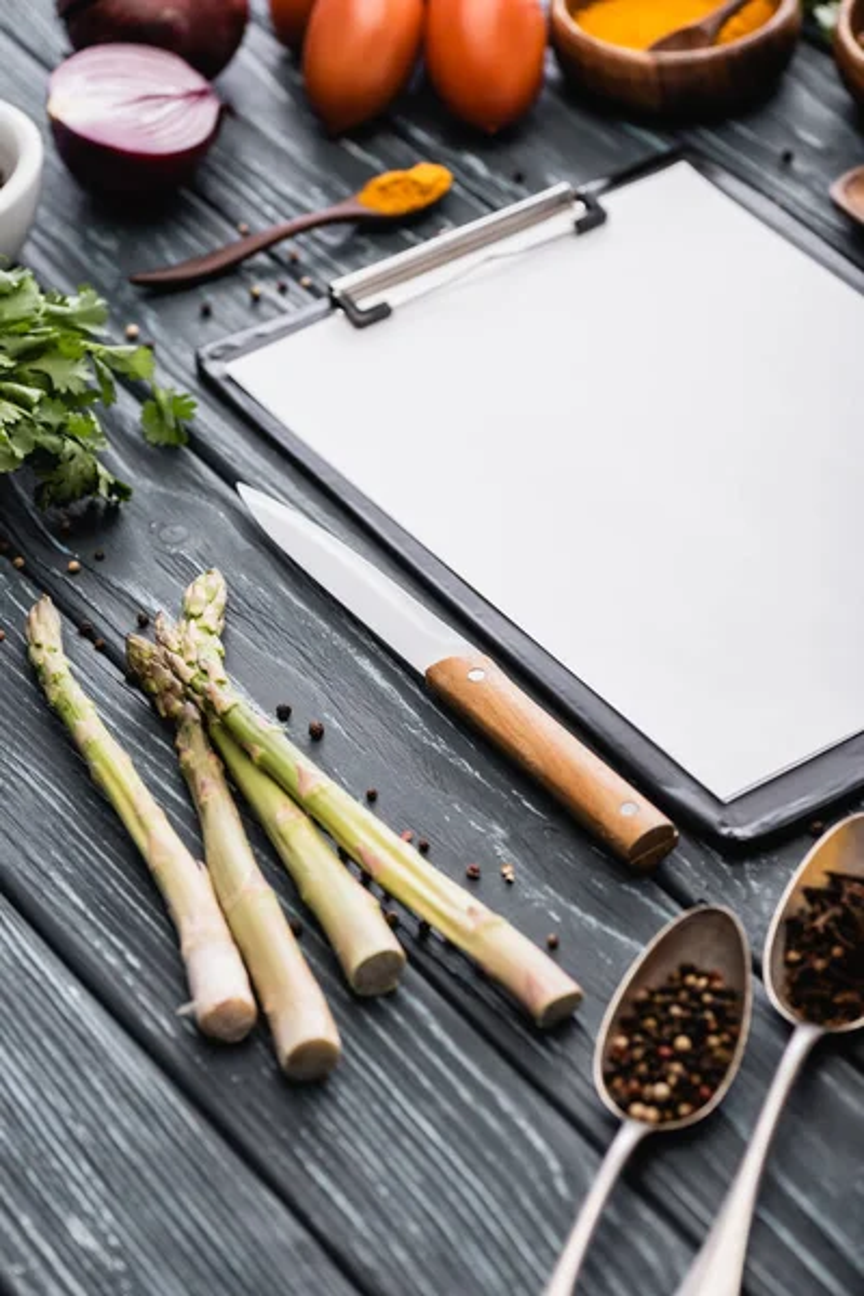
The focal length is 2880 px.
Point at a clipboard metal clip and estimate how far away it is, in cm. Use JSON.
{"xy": [461, 249], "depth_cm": 112.4}
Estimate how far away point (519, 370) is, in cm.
108.8
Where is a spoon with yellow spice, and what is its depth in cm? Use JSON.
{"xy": [351, 210], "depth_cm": 114.9}
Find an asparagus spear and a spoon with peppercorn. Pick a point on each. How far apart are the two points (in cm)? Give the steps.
Asparagus spear: pixel (385, 849), depth ~ 90.5 cm
Spoon with peppercorn: pixel (666, 1048), depth ~ 85.9 cm
Gap in the image plane ~ 10.2 cm
Depth gap = 90.5 - 85.9 = 4.6 cm
Distance = sqrt(gap in the image plane**2 + depth gap**2) = sqrt(10.2**2 + 4.6**2) = 11.2 cm
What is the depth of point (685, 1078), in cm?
85.4
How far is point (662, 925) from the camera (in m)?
0.908
